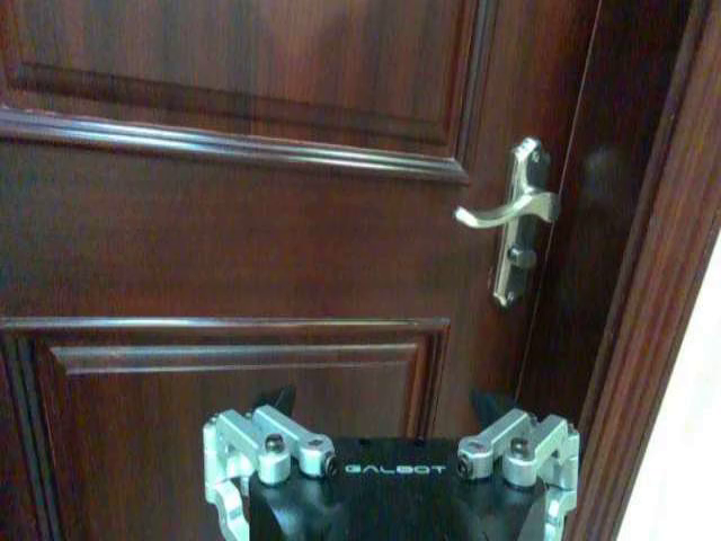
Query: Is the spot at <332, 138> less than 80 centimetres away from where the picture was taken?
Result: yes
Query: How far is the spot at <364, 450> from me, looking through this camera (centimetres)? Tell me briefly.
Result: Seen from the camera, the spot at <364, 450> lies at a depth of 14.1 centimetres.
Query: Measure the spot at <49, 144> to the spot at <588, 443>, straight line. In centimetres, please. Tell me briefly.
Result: Measured point to point, the spot at <49, 144> and the spot at <588, 443> are 55.2 centimetres apart.
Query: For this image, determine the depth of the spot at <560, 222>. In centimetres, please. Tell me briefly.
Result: Seen from the camera, the spot at <560, 222> lies at a depth of 41.5 centimetres.
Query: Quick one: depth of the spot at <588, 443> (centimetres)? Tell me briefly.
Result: In this image, the depth of the spot at <588, 443> is roughly 38.6 centimetres.
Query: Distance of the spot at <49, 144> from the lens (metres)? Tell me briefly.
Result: The range from the camera to the spot at <49, 144> is 0.301 metres.
